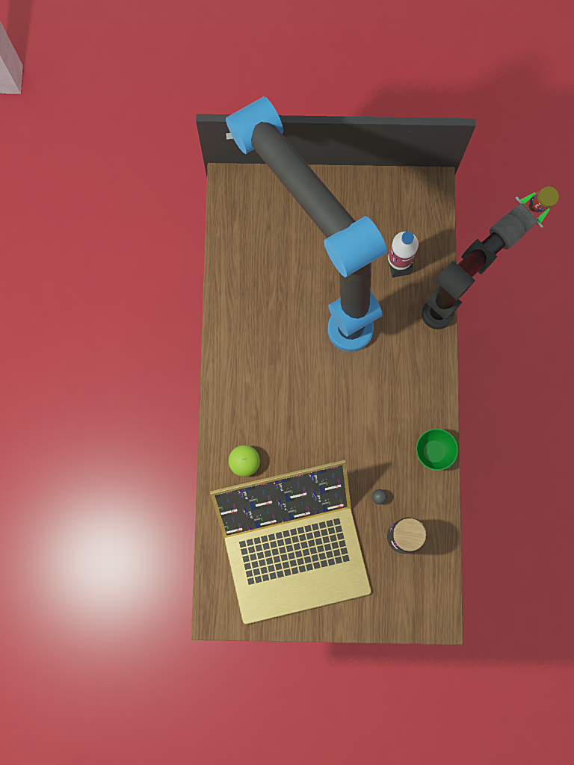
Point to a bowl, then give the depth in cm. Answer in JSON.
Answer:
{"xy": [436, 449], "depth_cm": 258.3}

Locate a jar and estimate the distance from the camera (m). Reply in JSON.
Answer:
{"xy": [406, 536], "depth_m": 2.409}

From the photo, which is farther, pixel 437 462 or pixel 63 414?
pixel 63 414

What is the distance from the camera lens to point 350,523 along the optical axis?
2.537 meters

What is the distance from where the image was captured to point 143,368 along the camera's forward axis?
139.45 inches

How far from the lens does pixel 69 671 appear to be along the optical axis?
333.7 cm

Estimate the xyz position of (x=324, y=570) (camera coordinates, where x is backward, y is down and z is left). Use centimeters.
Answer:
(-251.4, 47.6, -9.6)

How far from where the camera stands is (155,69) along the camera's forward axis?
12.367 ft

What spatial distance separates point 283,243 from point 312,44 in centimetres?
143.0

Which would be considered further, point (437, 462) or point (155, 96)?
point (155, 96)

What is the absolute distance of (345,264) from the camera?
2.069 meters

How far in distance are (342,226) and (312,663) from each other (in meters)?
1.784

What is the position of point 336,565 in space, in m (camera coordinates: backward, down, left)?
(-2.516, 0.463, -0.126)

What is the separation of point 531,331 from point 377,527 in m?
1.334

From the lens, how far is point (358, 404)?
8.562ft

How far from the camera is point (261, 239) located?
269.9 cm

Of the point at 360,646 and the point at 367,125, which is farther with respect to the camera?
the point at 360,646

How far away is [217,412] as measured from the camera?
2605 mm

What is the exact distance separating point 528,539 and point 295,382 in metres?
1.263
